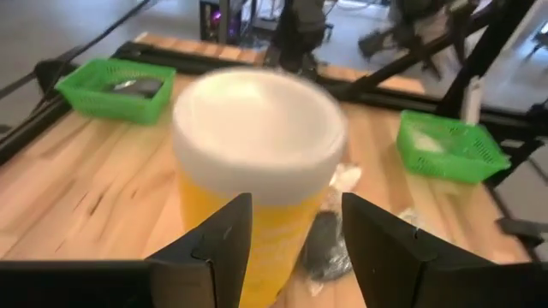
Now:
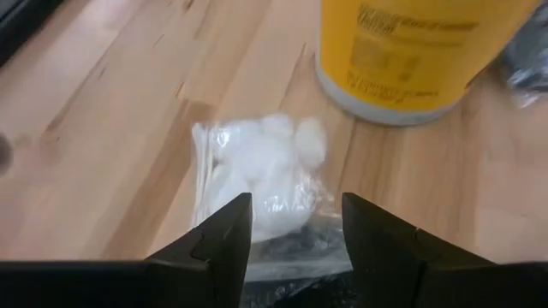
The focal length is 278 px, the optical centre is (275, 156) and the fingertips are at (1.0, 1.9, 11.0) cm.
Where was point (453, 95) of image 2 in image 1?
[270, 301]
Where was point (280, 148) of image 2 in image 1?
out of view
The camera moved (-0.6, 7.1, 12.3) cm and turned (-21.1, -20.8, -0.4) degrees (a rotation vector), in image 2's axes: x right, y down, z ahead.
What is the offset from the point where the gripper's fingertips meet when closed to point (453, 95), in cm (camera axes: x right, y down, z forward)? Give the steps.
In image 1: (270, 301)
Lens distortion: small
Corrected for the turn = (270, 301) rotated by (21.1, 20.8, 0.4) degrees = (370, 191)
Parallax in y = 191 - 95 = 96 px
Pixels from centre = 191 - 156 = 35 px
Depth = (focal length * move down - pixels from centre * move ahead) / parallax = (278 * 7.1 - 35 * 12.3) / 96 = (1973.8 - 430.5) / 96 = 1543.3 / 96 = 16.1 cm
Right of the camera = (x - centre x) * depth / focal length = (453 - 275) * 16.1 / 278 = 10.3 cm
Down from the camera = (y - centre y) * depth / focal length = (95 - 156) * 16.1 / 278 = -3.5 cm
Offset = (right, down, depth) - fingertips = (10.3, -3.5, 16.1) - (1.0, 1.9, 11.0) = (9.3, -5.4, 5.1) cm
Would the fingertips close on that exact spot? no
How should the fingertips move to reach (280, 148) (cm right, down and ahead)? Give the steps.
In image 1: out of view, so can't triangulate
Depth ~ 16.2 cm
Right of the camera = (x - centre x) * depth / focal length = (280 - 275) * 16.2 / 278 = 0.3 cm
Down from the camera = (y - centre y) * depth / focal length = (148 - 156) * 16.2 / 278 = -0.5 cm
Offset = (right, down, depth) - fingertips = (0.3, -0.5, 16.2) - (1.0, 1.9, 11.0) = (-0.7, -2.4, 5.2) cm
Would the fingertips close on that exact spot? no
